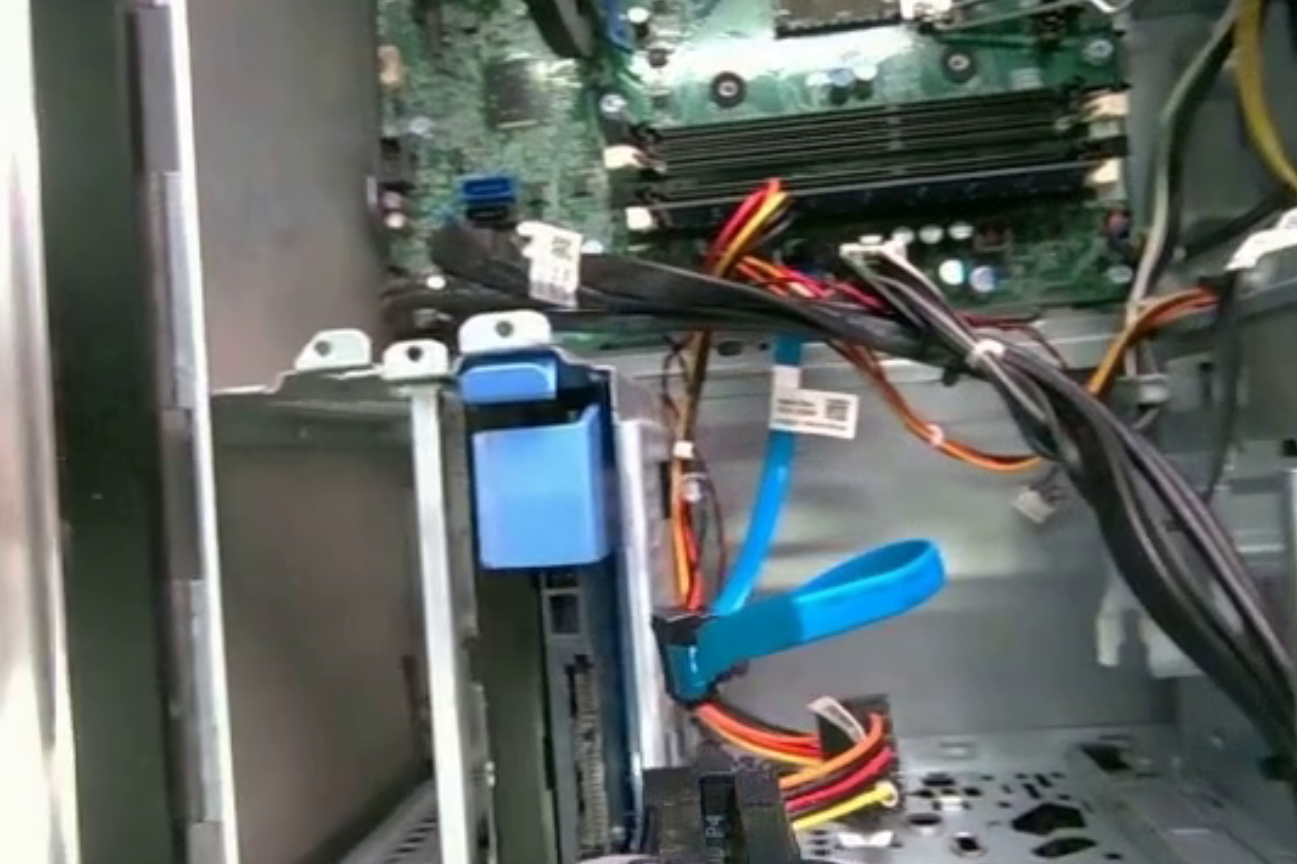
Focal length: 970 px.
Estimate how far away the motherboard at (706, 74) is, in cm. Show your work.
Physical size ≈ 24.3 cm
Edges: (380, 74), (1120, 74)
Size in pixels = 1120 - 380 = 740 px
Distance = focal length · physical size / size in pixels = 970 · 24.3 / 740 = 31.9 cm
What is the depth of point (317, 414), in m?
0.264
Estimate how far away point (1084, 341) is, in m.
0.304
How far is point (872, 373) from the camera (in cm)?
28.3
